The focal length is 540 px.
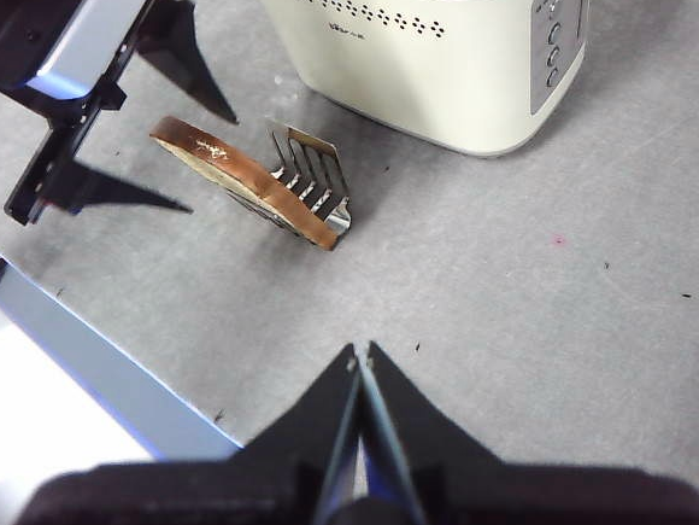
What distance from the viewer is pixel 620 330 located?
36.8cm

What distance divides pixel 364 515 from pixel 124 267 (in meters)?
0.493

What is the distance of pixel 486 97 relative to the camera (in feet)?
1.227

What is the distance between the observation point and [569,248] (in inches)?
15.81

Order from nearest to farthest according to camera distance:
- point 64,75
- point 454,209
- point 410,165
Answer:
point 64,75
point 454,209
point 410,165

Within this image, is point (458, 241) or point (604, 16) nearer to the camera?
point (458, 241)

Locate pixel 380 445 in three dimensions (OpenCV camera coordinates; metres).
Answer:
(0.005, 0.033, 0.097)

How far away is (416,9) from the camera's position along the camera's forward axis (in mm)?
328

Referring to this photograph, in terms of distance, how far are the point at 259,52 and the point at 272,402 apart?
37.6 cm

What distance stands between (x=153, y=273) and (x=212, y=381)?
0.126 m

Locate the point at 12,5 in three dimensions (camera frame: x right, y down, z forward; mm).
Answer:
(-146, -111, 236)

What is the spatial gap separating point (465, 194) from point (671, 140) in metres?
0.160

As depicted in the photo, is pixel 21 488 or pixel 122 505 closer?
pixel 122 505

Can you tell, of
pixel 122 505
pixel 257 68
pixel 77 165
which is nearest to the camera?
pixel 122 505

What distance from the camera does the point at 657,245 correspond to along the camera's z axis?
0.384 m

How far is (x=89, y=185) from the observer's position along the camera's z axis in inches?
11.70

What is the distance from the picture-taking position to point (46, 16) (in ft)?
0.776

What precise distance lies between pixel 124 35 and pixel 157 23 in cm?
4.3

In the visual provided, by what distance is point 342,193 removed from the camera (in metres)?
0.476

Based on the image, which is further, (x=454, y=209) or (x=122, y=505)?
(x=454, y=209)

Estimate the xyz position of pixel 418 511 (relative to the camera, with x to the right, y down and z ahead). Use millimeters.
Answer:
(9, 32, 70)

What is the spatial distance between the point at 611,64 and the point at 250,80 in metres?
0.349

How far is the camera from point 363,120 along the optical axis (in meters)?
0.508
